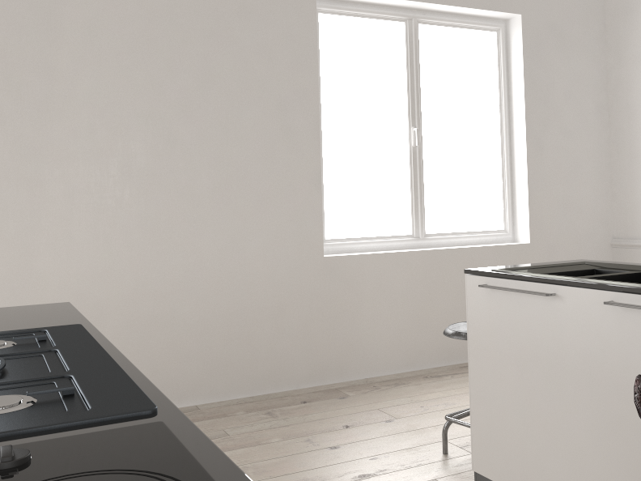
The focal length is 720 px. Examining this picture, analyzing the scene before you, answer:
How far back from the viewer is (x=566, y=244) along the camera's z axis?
559 cm

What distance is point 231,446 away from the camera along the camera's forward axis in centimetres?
358

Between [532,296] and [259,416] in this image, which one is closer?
[532,296]

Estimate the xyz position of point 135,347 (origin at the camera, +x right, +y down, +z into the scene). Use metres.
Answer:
(-1.06, 0.61, 4.23)

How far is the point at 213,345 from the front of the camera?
442cm

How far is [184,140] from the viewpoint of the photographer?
4308 millimetres

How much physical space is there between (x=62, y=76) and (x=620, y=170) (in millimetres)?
4247

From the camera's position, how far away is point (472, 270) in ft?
9.09

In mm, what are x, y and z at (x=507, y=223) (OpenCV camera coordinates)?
(1464, -136, 5559)

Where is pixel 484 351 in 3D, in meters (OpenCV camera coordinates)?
(0.62, 0.42, 2.73)

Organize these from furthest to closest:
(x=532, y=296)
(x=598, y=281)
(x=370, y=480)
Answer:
(x=370, y=480), (x=532, y=296), (x=598, y=281)

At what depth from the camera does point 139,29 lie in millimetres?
4173

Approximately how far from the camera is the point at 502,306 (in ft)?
8.59

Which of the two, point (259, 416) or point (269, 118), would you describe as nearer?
point (259, 416)

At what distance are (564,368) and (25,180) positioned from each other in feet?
9.80

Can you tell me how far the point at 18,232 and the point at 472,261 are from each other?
3.02 m

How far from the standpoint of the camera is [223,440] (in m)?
3.69

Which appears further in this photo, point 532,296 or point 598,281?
point 532,296

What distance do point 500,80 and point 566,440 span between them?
147 inches

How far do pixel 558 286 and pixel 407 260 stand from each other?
2648 millimetres

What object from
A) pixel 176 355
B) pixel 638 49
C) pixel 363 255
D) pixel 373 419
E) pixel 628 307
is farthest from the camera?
pixel 638 49

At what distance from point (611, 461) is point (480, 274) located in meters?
0.81

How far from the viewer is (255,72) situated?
4479mm
